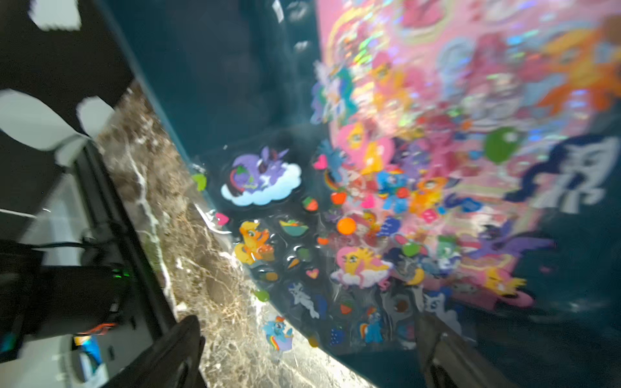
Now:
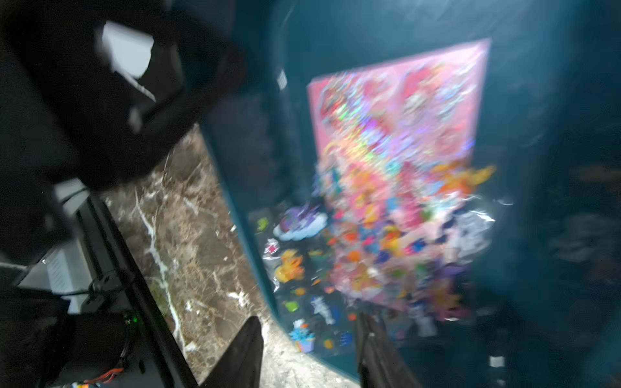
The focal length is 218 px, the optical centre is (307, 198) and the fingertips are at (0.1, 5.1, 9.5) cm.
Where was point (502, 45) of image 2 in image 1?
out of view
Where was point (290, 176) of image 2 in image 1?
[280, 92]
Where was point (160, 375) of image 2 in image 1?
[150, 333]
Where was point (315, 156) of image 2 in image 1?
[316, 49]
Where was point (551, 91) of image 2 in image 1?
out of view
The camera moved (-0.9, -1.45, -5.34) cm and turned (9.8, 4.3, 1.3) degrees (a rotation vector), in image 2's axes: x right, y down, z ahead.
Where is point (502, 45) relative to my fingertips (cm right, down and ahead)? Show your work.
Match in image 1: out of view, so can't triangulate
Estimated depth ≈ 10.3 cm
Right of the camera ≈ 9.3 cm
Down from the camera ≈ -6.8 cm
Offset = (right, down, depth) - fingertips = (9.3, -6.8, 10.3) - (0.1, 5.1, 9.5) = (9.2, -11.9, 0.8) cm
Is that point where the fingertips would close? no
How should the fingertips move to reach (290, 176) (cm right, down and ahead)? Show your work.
Match in image 1: (280, 92)
Lens distortion: small
Corrected for the turn = (280, 92) rotated by (-9.8, -4.3, -1.3) degrees = (264, 135)
Parallax in y = 135 - 176 = -41 px
Pixels from centre = 135 - 198 = -63 px
Depth = (focal length * move down - pixels from centre * move ahead) / parallax = (218 * (-1.45) - (-63) * (-5.34)) / (-41) = (-316.1 - 336.42) / (-41) = -652.52 / (-41) = 15.9 cm
Right of the camera = (x - centre x) * depth / focal length = (290 - 307) * 15.9 / 218 = -1.2 cm
Down from the camera = (y - centre y) * depth / focal length = (176 - 198) * 15.9 / 218 = -1.6 cm
Offset = (right, down, depth) - fingertips = (-1.2, -1.6, 15.9) - (0.1, 5.1, 9.5) = (-1.3, -6.7, 6.4) cm
Is that point where the fingertips would close? no
